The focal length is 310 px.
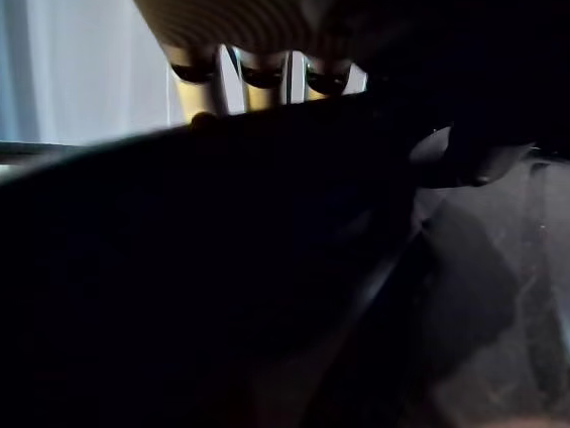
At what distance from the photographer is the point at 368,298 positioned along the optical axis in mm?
80

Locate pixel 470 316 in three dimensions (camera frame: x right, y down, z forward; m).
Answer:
(0.047, 0.026, 0.077)

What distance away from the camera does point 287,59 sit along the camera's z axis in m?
0.084

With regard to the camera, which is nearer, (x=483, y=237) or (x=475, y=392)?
(x=475, y=392)

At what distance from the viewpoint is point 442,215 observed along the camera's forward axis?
0.104 metres

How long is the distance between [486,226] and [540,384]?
0.050 m

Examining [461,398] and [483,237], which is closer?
[461,398]

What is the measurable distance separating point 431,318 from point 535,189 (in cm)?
6.6

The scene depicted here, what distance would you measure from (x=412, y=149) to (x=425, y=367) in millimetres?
55

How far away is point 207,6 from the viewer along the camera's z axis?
51 mm

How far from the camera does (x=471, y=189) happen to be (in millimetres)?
110

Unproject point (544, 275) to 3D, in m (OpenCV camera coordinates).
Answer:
(0.071, 0.017, 0.083)

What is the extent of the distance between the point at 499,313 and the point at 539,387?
0.060ft

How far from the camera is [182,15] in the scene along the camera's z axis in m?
0.054

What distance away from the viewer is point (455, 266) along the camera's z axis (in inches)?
3.57

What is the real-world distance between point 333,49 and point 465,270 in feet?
0.237

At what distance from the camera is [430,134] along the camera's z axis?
8.1cm

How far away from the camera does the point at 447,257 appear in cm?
9.3

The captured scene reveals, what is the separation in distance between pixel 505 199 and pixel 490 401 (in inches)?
2.80

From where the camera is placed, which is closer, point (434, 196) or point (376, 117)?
point (376, 117)

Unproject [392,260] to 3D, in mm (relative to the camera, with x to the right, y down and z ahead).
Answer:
(31, 14, 89)
